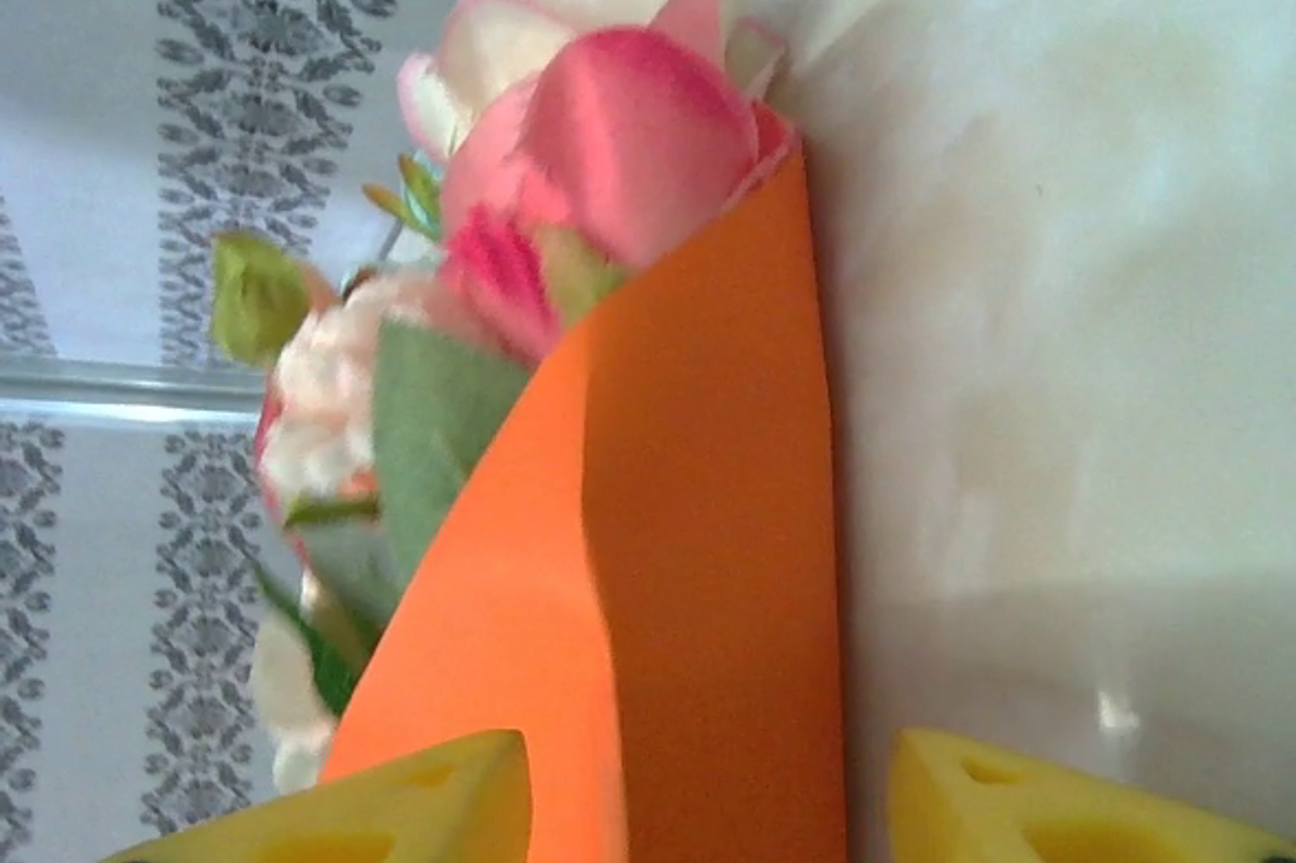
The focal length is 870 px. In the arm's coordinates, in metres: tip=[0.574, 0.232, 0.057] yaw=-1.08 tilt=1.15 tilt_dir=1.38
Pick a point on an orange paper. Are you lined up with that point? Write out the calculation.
Orange paper: at (622, 591)
Where the gripper would land if it went straight down: (951, 741)
Error right in the picture ≈ -0.015 m
Error up in the picture ≈ 0.019 m
Picture right, in the arm's axes = (cos(yaw), sin(yaw)) = (cos(-1.08), sin(-1.08)) = (0.471, -0.882)
Picture up, in the arm's axes = (-sin(yaw), cos(yaw)) = (0.882, 0.471)
Move = error right × picture right + error up × picture up = -0.015 × (0.471, -0.882) + 0.019 × (0.882, 0.471) = (0.010, 0.022) m
New position = tip + move = (0.574, 0.232) + (0.010, 0.022) = (0.584, 0.254) m
Distance to move = √(0.010² + 0.022²) = 0.024 m
Lined up (within 0.02 m)? 0.024 ≥ 0.02, so no
